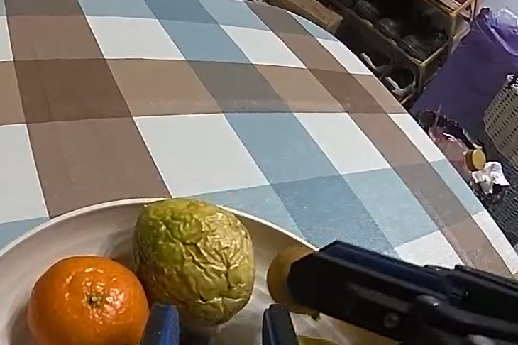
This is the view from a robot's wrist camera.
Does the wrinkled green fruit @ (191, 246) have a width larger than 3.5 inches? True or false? false
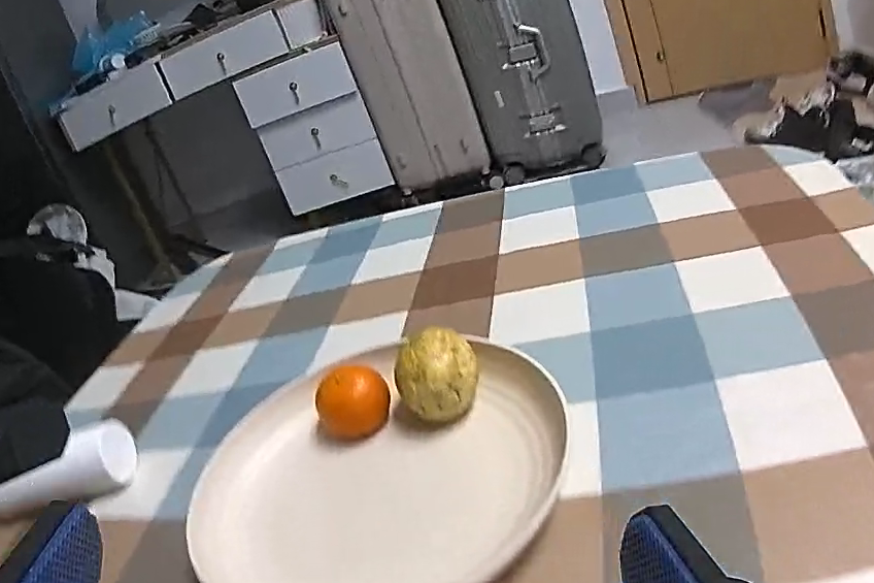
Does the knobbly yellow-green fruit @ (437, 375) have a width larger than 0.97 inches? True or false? true
